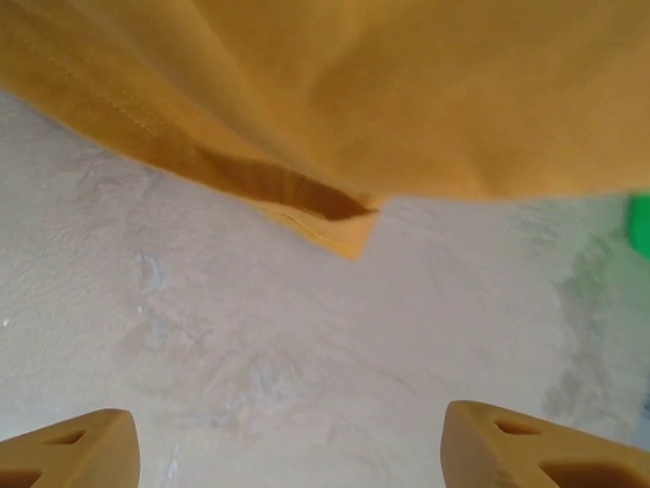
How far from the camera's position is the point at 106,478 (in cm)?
7.9

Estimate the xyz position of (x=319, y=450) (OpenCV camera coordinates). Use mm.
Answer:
(-3, 98, 261)

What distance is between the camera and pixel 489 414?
8.8 centimetres

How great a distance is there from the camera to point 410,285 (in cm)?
29.1

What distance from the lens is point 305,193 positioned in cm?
22.0

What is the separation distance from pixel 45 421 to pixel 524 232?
30.0 cm

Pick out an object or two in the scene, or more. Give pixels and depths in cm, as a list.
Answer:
- low hem (315, 199): 22.4 cm

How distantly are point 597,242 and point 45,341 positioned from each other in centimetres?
41.0

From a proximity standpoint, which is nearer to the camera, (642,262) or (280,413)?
(280,413)

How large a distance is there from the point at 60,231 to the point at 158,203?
0.04 metres

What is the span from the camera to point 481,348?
34.8 cm

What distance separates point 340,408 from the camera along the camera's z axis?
267mm

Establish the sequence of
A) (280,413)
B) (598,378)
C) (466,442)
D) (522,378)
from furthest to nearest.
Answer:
(598,378), (522,378), (280,413), (466,442)

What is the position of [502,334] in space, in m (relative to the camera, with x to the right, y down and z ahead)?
(0.114, 0.059, 0.363)

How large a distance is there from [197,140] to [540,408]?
1.117 feet

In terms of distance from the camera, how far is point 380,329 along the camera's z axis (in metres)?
0.28

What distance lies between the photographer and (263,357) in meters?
0.23

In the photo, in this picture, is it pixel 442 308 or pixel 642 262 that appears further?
pixel 642 262
